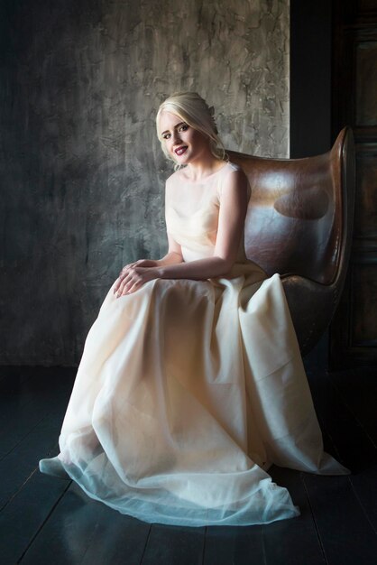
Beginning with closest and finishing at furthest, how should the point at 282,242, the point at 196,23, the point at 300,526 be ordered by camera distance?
the point at 300,526, the point at 282,242, the point at 196,23

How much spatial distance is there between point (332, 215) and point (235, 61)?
124cm

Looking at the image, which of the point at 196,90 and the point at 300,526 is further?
the point at 196,90

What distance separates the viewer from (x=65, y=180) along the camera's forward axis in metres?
3.73

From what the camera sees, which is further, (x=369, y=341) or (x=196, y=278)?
(x=369, y=341)

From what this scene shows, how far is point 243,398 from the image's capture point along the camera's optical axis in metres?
2.11

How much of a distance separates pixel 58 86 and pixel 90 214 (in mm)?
774

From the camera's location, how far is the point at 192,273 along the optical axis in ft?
7.75

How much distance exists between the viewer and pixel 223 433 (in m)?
2.04

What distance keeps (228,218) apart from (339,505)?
44.3 inches

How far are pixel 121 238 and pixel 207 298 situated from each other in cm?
159

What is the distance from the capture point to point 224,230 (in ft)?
8.05

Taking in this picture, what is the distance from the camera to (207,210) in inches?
99.8

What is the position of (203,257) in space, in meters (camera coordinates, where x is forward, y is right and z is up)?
(2.60, 0.06, 0.10)

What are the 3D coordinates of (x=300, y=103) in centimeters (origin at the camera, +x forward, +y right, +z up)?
(353, 64, 101)

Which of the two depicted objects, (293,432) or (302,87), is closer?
(293,432)

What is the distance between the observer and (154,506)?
1.85 meters

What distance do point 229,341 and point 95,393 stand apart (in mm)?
490

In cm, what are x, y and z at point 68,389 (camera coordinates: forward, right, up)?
(335, -64, -57)

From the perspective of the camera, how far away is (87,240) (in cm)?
376

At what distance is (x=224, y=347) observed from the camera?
217 centimetres

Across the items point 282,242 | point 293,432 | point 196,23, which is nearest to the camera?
point 293,432

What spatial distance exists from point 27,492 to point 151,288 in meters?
0.78
